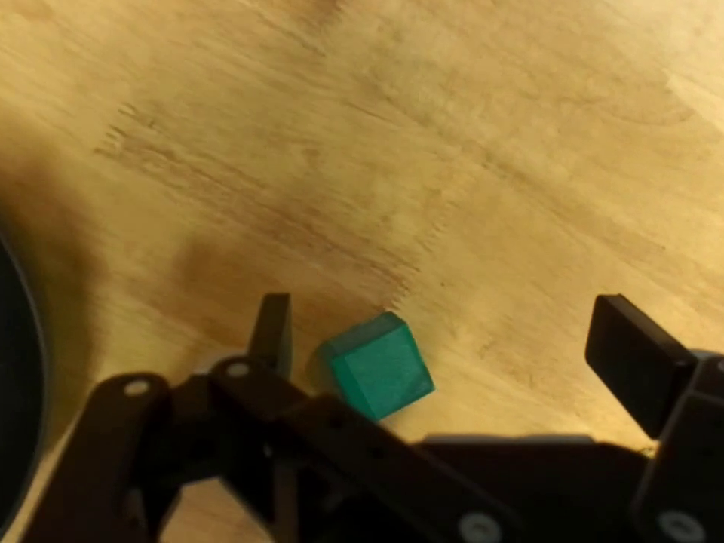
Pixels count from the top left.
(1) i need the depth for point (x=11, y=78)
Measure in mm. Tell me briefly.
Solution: The estimated depth of point (x=11, y=78) from the camera is 195 millimeters.
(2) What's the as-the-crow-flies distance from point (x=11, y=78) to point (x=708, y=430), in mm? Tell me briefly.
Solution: Point (x=11, y=78) and point (x=708, y=430) are 230 millimeters apart.
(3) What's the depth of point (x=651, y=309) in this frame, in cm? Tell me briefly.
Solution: The distance between the lens and point (x=651, y=309) is 27.3 centimeters.
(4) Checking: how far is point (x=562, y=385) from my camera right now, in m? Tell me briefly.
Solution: Seen from the camera, point (x=562, y=385) lies at a depth of 0.267 meters.
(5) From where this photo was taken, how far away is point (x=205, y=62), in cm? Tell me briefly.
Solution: The z-distance from the camera to point (x=205, y=62) is 21.0 centimeters.
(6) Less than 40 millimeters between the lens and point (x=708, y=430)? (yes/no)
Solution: No.
